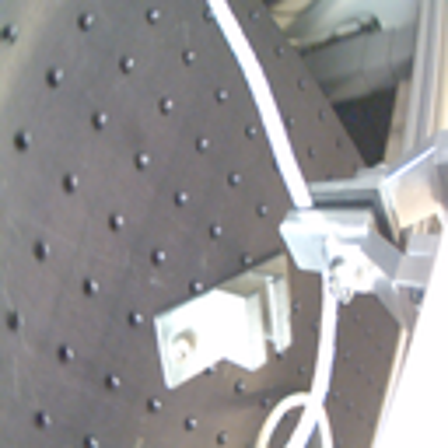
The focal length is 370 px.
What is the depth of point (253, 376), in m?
0.209
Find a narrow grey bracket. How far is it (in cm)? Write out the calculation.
Pixel: (232, 320)
Edges: (164, 363), (289, 300)
Size in pixels = √((289 − 164)² + (363 − 300)²) = 140 px
Physical size ≈ 6.7 cm
Distance = focal length × physical size / size in pixels = 370 × 6.7 / 140 = 17.7 cm
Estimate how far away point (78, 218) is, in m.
0.148
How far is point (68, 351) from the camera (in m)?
0.146
